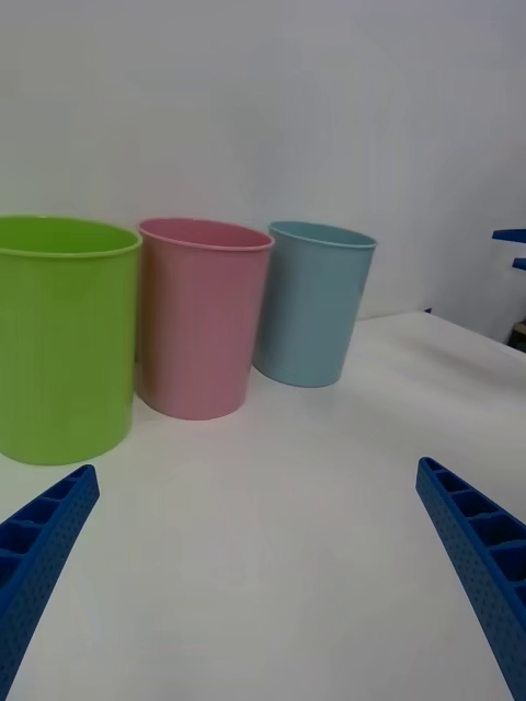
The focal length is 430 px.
Q1. dist the spot at column 178, row 222 to the spot at column 255, row 81? (in mm) Format: JSON
A1. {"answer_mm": 209}

Q2. Find the depth of the spot at column 178, row 222. (in mm) Format: JSON
A2. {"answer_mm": 562}

Q3. Can you tell how far the spot at column 452, row 631 is from the camera? (in mm) Format: JSON
A3. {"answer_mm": 331}

Q4. How far back from the lens is the spot at column 407, row 628? (in mm) Format: JSON
A4. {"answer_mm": 326}

